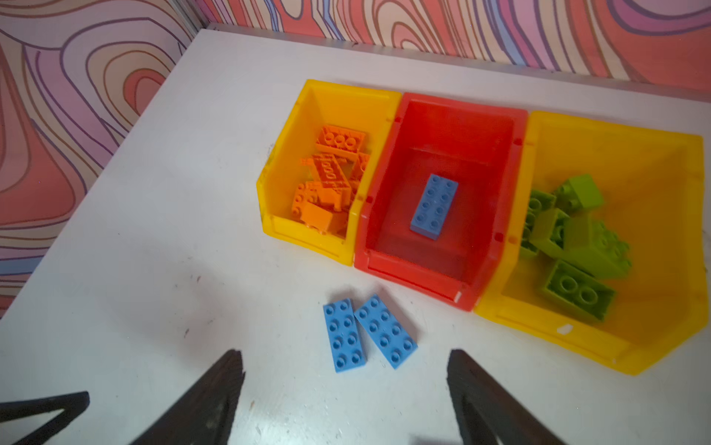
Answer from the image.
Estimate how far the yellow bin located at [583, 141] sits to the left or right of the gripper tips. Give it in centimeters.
22.2 cm right

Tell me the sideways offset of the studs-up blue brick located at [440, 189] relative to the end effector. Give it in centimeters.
11.1 cm right

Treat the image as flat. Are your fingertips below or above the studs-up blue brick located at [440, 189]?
below

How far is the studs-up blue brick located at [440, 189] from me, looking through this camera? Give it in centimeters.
~29.3 cm

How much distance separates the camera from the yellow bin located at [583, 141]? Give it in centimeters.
~23.2 cm

